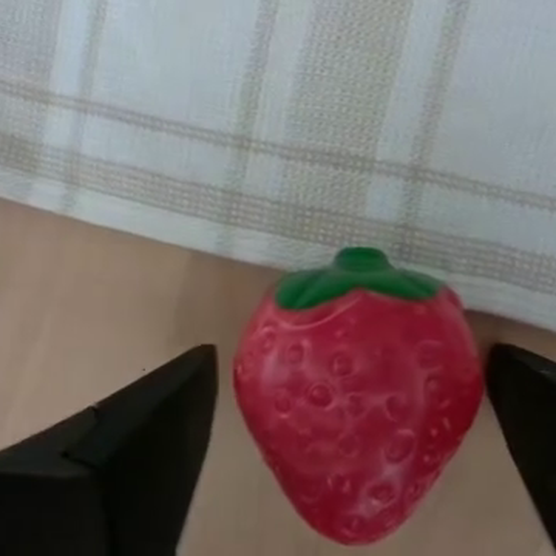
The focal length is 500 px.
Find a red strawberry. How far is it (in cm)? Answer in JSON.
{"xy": [360, 376], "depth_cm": 7.0}
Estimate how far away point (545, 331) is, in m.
0.100
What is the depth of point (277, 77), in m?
0.100
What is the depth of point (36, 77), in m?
0.107
